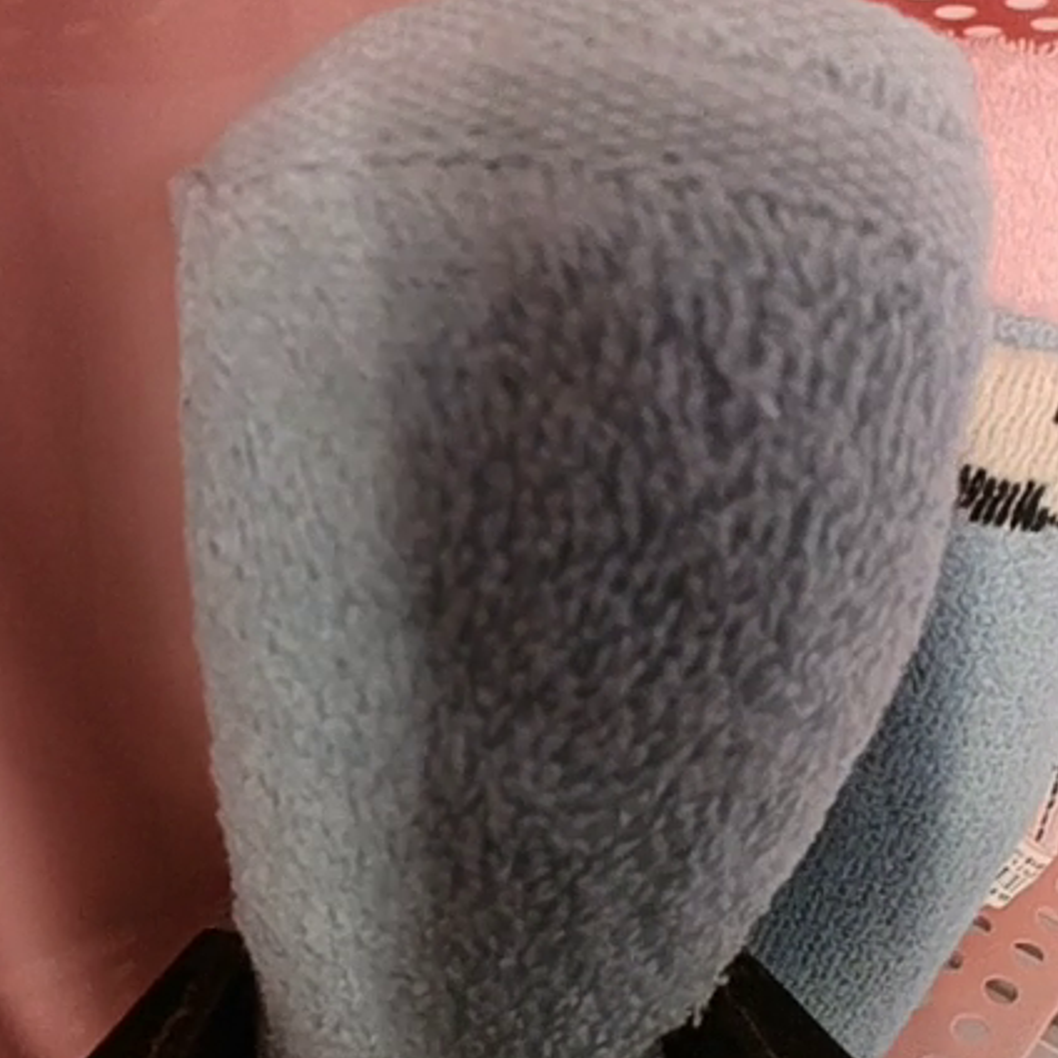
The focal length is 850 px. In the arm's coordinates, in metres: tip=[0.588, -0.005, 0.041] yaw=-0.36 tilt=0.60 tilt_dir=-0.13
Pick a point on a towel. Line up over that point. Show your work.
Towel: pixel (580, 293)
Where the gripper would land: (459, 965)
Gap right in the picture ≈ -0.006 m (as if seen from straight overhead; perspective puts the point's pixel right of the landing spot)
Gap up in the picture ≈ 0.077 m
Picture right, in the arm's axes = (cos(yaw), sin(yaw)) = (cos(-0.36), sin(-0.36)) = (0.936, -0.352)
Picture up, in the arm's axes = (-sin(yaw), cos(yaw)) = (0.352, 0.936)
Move = gap right · picture right + gap up · picture up = -0.006 · (0.936, -0.352) + 0.077 · (0.352, 0.936) = (0.021, 0.074) m
Goal = tip + move = (0.588, -0.005) + (0.021, 0.074) = (0.609, 0.069) m
Distance to move = √(0.021² + 0.074²) = 0.077 m
Lined up to begin with (within 0.02 m)? 0.077 ≥ 0.02, so no
